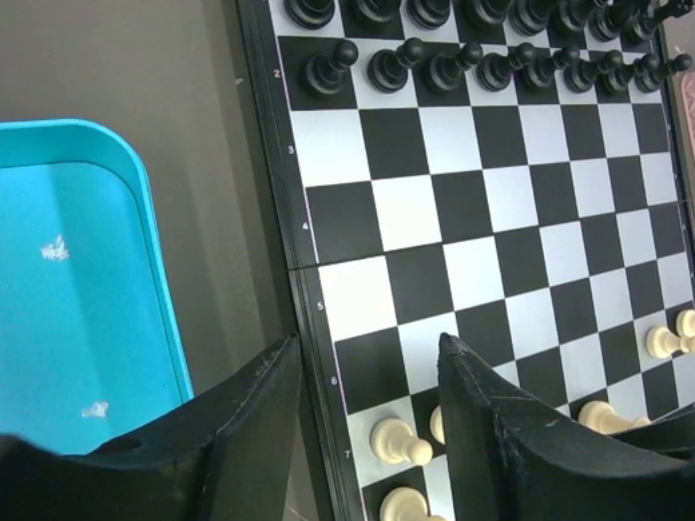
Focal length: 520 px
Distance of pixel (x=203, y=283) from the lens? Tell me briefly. It's about 239 millimetres away.
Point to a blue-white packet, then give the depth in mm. I don't see a blue-white packet.
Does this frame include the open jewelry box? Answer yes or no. No
